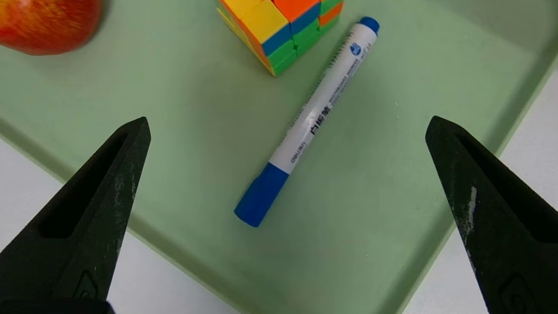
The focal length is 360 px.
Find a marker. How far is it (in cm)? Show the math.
Position in the image: (264, 189)
Edge pixels: (244, 221), (373, 19)
Apparent span = √((373 - 244)² + (221 - 19)²) = 240 px
Actual span ≈ 14.6 cm
Distance from the camera = focal length · actual span / apparent span = 360 · 14.6 / 240 = 21.9 cm
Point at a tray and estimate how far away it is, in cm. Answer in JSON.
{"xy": [318, 273], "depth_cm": 22.1}
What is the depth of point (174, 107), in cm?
24.3
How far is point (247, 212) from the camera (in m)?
0.217
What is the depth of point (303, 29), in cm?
19.9
